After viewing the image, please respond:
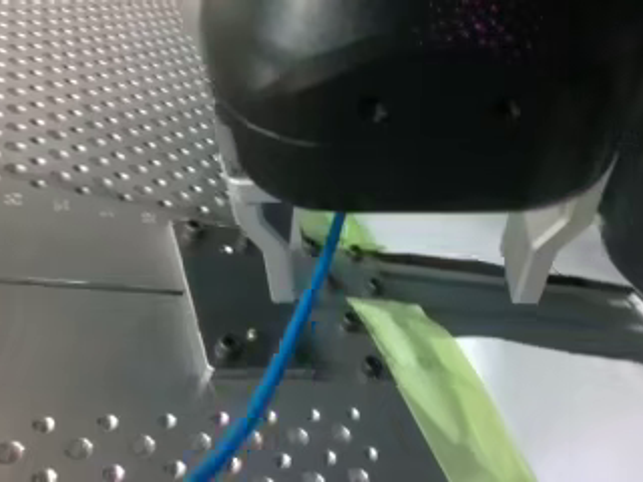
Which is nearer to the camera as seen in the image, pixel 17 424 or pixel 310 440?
pixel 17 424

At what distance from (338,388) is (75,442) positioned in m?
0.11

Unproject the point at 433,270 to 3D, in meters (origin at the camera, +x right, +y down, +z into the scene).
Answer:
(0.075, 0.019, 0.403)

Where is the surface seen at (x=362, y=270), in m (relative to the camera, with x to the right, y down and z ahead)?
(0.024, 0.017, 0.359)

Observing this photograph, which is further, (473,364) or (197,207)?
(197,207)

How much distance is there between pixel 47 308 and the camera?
24.4 centimetres

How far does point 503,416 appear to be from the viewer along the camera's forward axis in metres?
0.30

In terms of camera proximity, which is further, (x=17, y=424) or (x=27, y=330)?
(x=27, y=330)

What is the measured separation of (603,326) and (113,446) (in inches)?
14.37

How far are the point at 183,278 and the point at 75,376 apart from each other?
0.244 ft

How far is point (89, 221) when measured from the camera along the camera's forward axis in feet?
0.97

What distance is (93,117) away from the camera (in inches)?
14.75

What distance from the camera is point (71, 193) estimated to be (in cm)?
30.8

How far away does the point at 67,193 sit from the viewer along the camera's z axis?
0.31 meters

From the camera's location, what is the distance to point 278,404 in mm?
249

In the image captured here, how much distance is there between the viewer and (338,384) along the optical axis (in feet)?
0.90

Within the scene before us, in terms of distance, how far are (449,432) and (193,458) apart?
0.390 feet

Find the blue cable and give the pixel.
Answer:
(302, 310)
